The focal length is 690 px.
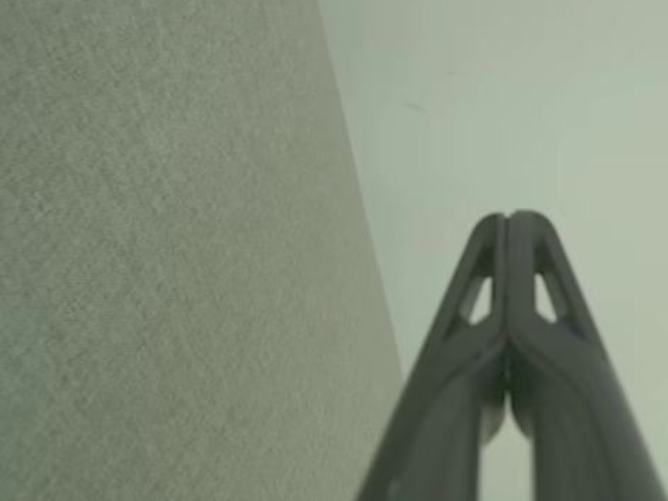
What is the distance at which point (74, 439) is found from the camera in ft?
0.693

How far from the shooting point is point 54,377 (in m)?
0.205

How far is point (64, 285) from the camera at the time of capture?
0.679 ft

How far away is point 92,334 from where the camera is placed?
21.7cm

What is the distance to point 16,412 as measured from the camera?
0.194 m

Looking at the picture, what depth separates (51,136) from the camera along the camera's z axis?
202 millimetres

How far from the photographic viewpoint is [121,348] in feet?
0.747

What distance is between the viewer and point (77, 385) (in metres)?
0.213
